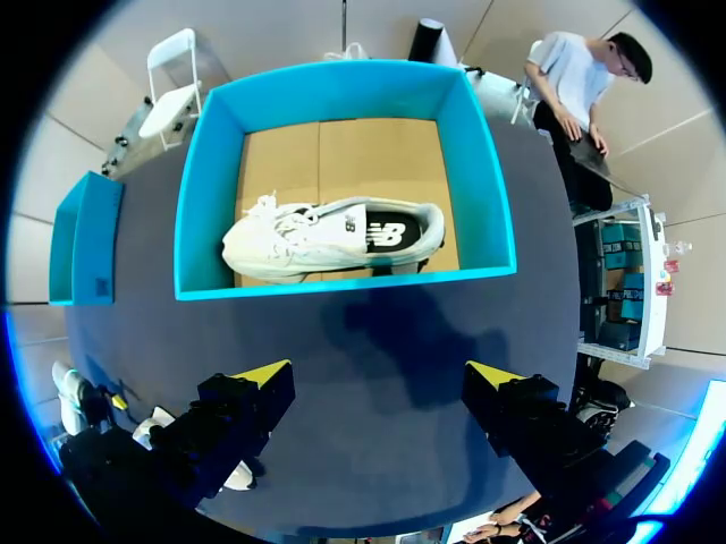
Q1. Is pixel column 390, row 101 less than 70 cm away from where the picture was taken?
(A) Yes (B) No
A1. A

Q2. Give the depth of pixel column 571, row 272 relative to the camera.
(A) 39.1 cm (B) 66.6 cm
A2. A

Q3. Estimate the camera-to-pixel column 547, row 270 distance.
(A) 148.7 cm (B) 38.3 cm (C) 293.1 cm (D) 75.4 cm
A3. B

